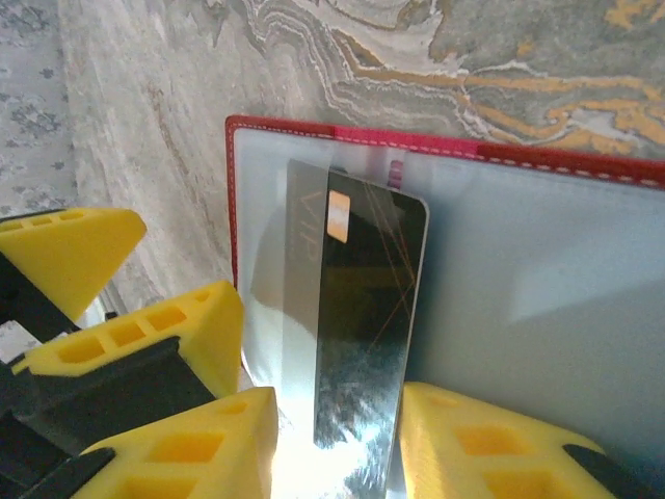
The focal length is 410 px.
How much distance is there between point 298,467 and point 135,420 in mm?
67

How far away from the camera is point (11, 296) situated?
0.18 meters

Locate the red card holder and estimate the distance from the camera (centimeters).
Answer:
(416, 140), 9.0 centimeters

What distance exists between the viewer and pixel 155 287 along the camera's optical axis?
0.957ft

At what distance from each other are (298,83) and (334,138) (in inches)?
1.09

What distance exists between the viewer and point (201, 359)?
117 millimetres

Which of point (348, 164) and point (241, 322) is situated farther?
point (241, 322)

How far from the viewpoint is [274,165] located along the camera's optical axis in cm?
12.8

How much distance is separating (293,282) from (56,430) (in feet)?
0.23

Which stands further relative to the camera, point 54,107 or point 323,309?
point 54,107

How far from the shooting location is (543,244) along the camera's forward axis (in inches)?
2.82

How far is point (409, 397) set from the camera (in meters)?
0.08

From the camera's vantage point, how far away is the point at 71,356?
0.11 metres

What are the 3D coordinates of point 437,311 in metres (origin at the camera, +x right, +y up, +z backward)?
(0.023, -0.013, -0.089)

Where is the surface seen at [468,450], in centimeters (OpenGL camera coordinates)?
(2.4, -3.6, -7.2)

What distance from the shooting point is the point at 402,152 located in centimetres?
9.1

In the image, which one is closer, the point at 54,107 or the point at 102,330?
the point at 102,330

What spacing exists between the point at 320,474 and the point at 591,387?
94 millimetres
